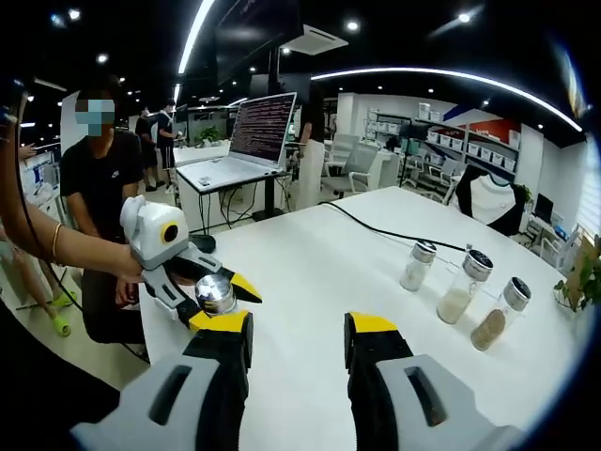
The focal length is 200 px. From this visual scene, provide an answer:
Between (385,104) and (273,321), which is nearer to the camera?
(273,321)

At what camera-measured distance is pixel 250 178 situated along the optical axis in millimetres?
515

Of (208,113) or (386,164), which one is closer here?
(386,164)

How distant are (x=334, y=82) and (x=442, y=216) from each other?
5.918m

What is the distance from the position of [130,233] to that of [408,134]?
3987 millimetres

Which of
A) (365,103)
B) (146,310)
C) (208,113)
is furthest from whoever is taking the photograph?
(365,103)

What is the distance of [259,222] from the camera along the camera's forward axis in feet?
1.746

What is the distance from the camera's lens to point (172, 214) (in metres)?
0.192

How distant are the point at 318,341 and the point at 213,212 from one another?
190.8 centimetres

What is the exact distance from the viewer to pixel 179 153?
7.036ft

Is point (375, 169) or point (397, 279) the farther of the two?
point (375, 169)

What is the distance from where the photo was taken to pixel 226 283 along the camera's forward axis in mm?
206

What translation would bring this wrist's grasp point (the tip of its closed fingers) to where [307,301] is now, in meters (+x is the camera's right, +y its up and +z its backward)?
(0.004, -0.066, -0.172)

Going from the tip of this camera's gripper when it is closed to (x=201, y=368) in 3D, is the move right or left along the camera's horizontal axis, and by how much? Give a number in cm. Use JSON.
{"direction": "left", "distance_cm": 4.6}

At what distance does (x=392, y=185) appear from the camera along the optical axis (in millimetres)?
3786

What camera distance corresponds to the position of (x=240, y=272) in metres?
0.349

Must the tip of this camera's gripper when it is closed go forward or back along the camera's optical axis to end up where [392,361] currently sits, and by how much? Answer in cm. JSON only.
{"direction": "back", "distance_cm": 7.7}

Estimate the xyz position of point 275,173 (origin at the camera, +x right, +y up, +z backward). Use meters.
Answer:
(-0.065, 0.151, -0.560)

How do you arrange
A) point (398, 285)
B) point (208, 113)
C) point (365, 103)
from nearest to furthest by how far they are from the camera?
point (398, 285) → point (208, 113) → point (365, 103)

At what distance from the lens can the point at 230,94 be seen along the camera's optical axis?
4.385 meters

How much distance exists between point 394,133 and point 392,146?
14.04 inches

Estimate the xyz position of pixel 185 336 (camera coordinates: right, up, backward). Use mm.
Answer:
(-158, -157, -212)

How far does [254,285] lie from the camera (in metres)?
0.325

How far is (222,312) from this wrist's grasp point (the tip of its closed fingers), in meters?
0.119

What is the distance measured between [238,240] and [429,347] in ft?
1.438

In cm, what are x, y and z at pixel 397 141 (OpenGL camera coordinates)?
(269.2, 226.2, -449.9)

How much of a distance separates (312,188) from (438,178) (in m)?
3.057
